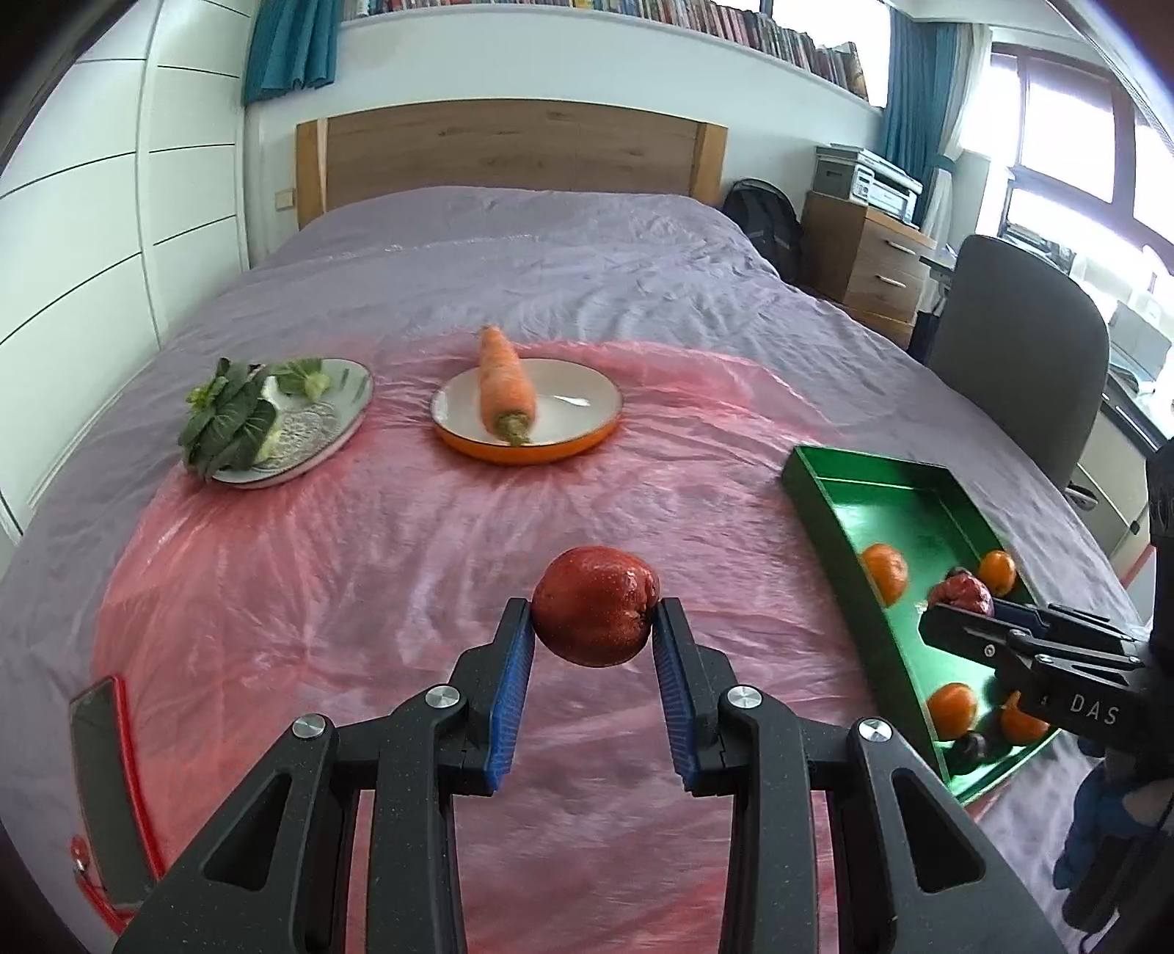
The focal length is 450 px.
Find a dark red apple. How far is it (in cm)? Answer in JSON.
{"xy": [594, 616], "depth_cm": 10.6}
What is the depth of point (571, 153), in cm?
121.8
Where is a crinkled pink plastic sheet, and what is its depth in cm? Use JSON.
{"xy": [353, 572], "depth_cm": 24.8}
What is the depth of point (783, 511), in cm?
32.6
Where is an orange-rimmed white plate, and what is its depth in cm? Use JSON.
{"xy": [579, 411], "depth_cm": 40.1}
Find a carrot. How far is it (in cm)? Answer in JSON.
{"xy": [504, 385], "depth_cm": 35.2}
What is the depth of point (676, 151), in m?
1.255
